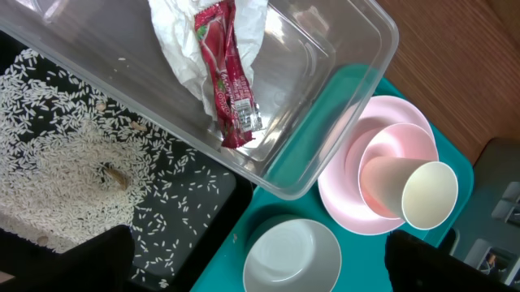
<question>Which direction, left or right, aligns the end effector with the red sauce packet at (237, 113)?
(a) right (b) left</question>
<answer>b</answer>
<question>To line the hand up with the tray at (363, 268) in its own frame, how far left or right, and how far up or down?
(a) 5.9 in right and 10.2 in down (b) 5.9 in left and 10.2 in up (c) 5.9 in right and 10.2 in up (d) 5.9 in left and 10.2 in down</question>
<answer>a</answer>
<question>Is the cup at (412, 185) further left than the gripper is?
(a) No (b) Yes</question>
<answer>a</answer>
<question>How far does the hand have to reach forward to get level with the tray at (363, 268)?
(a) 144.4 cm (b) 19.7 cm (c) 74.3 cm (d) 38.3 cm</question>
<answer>b</answer>
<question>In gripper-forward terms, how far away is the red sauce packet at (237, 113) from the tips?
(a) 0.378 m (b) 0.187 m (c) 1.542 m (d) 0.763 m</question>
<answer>b</answer>
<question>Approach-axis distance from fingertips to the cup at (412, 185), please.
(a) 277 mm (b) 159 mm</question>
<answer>b</answer>
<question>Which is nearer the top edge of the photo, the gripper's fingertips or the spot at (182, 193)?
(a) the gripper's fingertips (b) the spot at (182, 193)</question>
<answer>b</answer>
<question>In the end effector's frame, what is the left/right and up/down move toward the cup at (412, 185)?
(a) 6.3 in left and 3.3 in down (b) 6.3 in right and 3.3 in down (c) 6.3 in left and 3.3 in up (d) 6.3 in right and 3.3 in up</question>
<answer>b</answer>
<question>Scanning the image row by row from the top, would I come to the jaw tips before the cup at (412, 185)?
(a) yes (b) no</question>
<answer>b</answer>
